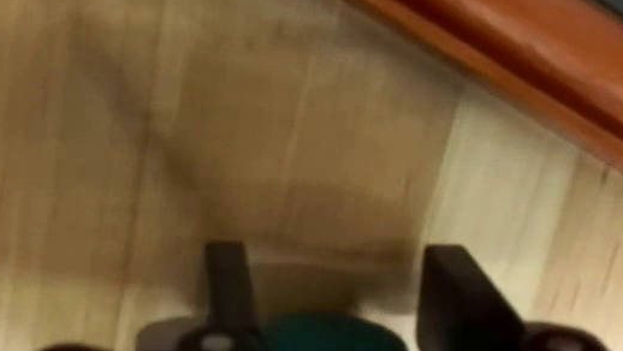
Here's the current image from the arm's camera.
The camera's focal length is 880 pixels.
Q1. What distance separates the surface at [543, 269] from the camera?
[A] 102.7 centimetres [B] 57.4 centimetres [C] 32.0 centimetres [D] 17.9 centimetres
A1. [D]

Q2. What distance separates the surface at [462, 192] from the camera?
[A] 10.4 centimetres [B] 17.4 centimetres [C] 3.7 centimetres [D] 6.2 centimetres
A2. [B]

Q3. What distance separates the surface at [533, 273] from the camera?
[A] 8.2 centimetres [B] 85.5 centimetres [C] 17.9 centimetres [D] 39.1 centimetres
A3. [C]

